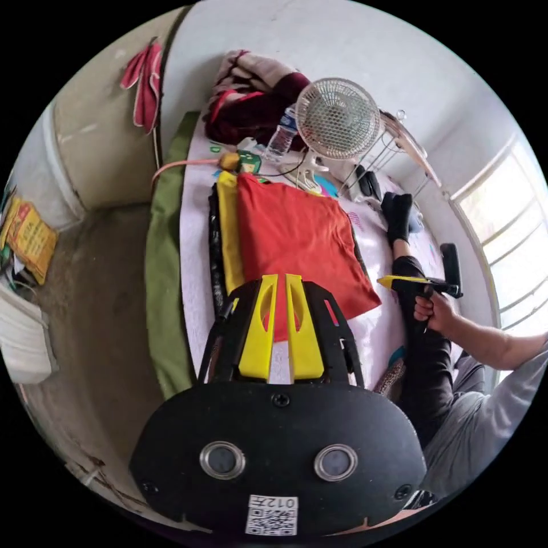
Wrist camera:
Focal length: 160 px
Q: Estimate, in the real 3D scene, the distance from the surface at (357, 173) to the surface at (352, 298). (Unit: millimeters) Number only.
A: 584
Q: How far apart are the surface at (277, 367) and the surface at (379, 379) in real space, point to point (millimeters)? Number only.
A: 313
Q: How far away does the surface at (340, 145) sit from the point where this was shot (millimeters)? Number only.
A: 349
